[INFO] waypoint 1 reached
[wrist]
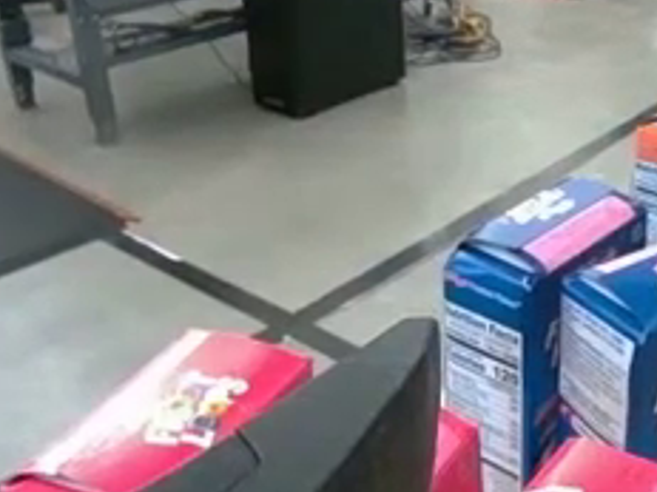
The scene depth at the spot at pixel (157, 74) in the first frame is 4.23 metres.
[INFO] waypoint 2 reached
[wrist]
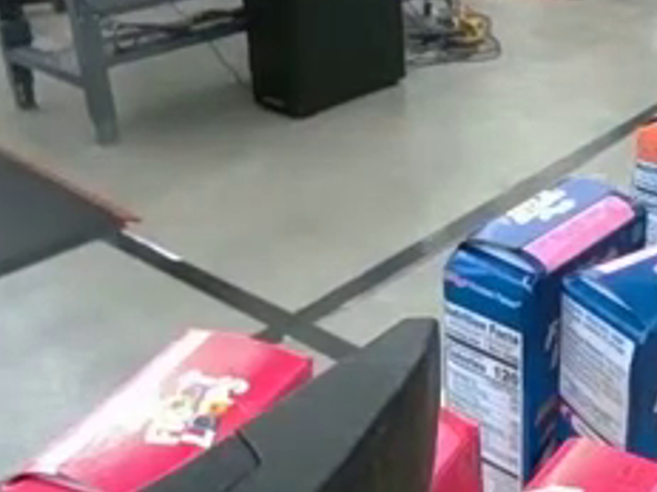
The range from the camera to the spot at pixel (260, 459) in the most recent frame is 0.07 metres.
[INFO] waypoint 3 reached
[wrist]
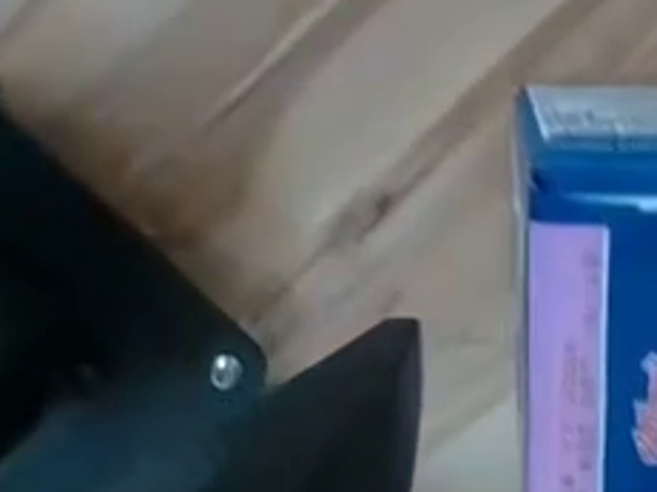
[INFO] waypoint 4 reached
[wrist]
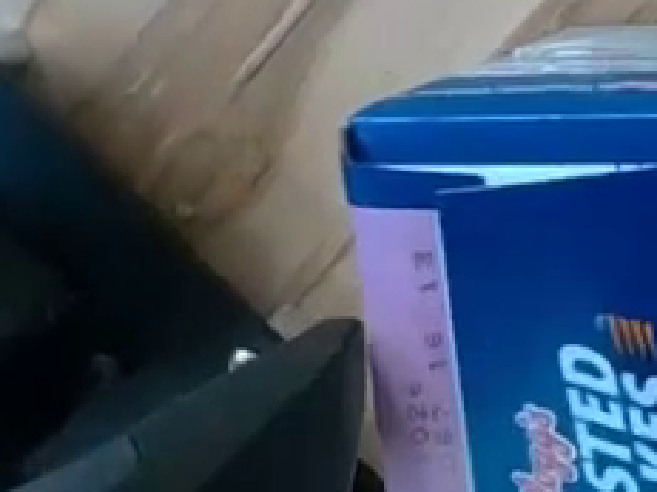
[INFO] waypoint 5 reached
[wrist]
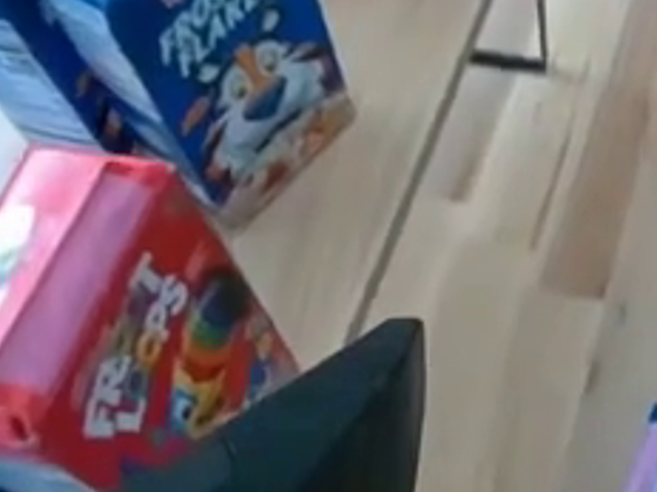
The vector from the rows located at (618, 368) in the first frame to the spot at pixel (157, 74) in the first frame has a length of 4.11 metres.
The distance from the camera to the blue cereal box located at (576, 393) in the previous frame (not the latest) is 0.09 metres.
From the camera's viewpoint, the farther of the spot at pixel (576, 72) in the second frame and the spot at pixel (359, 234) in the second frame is the spot at pixel (576, 72) in the second frame.
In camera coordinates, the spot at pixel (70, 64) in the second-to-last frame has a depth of 0.26 metres.
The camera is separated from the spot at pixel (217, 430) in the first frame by 0.24 metres.
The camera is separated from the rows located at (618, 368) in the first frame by 0.27 metres.
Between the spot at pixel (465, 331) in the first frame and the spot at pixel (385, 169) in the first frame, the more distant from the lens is the spot at pixel (385, 169) in the first frame.
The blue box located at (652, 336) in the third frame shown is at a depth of 0.14 metres.
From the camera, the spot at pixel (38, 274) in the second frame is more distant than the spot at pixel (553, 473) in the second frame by 2.54 metres.
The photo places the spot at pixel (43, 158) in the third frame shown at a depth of 0.26 metres.
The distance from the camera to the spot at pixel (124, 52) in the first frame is 3.81 metres.
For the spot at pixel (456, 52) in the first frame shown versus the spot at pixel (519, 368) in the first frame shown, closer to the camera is the spot at pixel (519, 368) in the first frame shown.
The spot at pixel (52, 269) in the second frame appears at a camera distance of 2.77 metres.
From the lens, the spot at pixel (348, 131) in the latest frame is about 0.39 metres away.
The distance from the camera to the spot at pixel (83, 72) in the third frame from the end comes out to 0.28 metres.
